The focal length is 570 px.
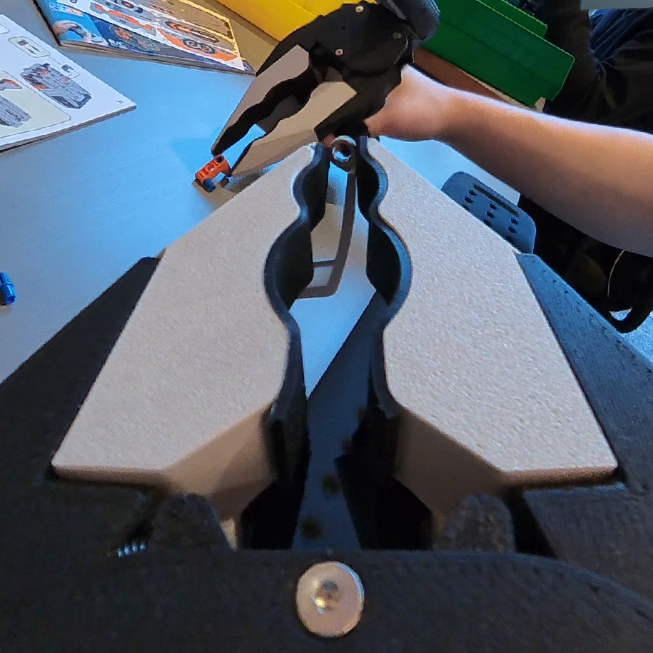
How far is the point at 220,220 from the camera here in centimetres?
10.4

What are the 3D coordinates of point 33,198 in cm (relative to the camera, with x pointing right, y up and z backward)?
(-15.5, 7.2, -30.3)

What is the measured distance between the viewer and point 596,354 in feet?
0.26

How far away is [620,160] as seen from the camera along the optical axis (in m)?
0.42

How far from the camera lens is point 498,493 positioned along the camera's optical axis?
6.8cm

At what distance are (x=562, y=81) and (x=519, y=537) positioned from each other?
91.2 centimetres

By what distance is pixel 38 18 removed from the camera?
41.7 centimetres

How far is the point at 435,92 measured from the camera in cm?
41.5

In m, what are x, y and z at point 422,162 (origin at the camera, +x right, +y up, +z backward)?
(0.101, 0.175, -0.570)

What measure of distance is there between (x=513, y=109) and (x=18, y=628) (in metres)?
0.45

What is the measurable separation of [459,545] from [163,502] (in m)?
0.03

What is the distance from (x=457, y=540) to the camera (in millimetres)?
63

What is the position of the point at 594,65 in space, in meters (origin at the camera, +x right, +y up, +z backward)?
(0.470, 0.458, -0.906)

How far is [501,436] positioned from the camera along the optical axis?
0.07 m

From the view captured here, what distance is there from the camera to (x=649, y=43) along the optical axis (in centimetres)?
86.8
